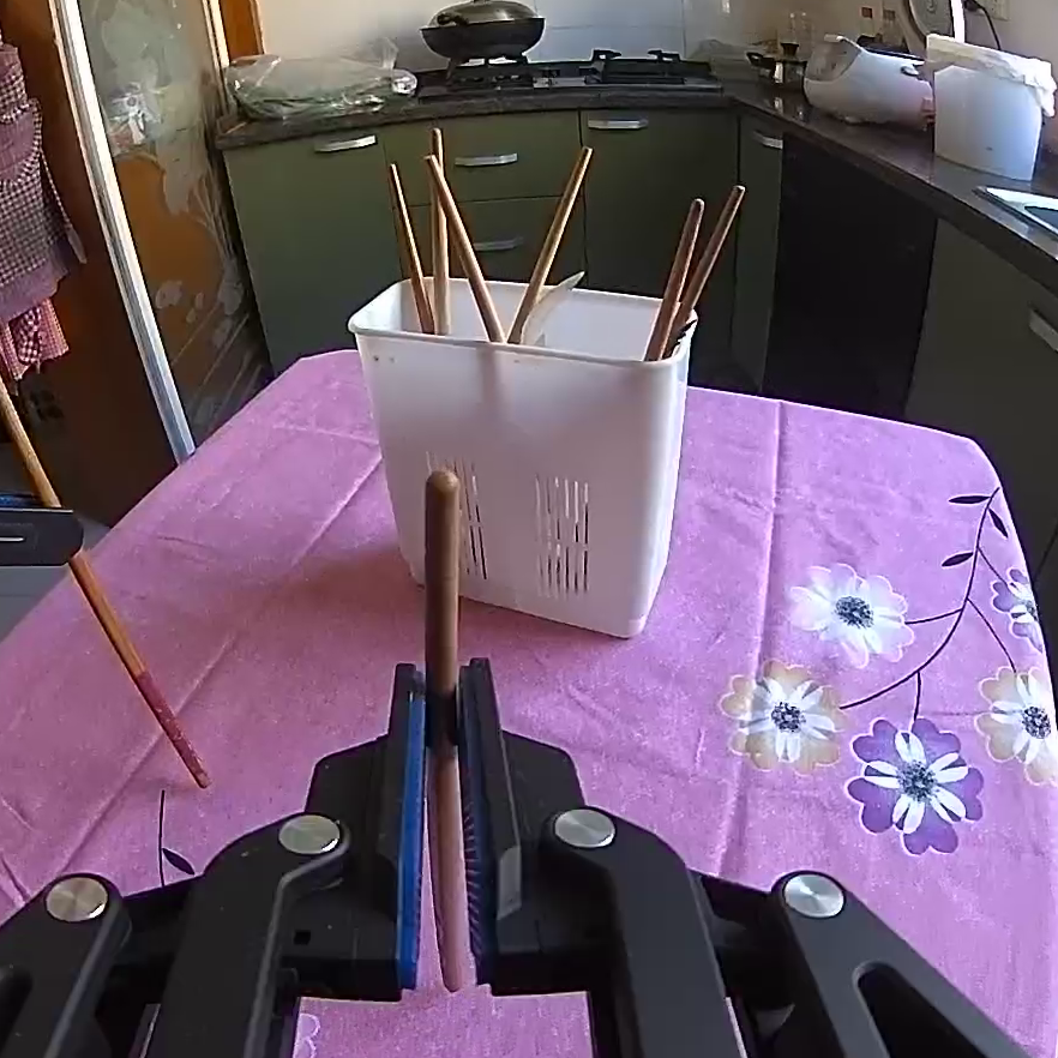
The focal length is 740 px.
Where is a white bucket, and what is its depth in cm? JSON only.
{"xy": [558, 438], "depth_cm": 30.0}
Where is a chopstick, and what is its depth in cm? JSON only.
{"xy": [85, 567], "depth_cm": 23.1}
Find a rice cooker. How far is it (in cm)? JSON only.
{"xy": [852, 80], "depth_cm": 108.3}
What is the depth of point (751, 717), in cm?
31.2
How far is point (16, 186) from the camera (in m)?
1.112
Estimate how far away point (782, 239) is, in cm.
140.7
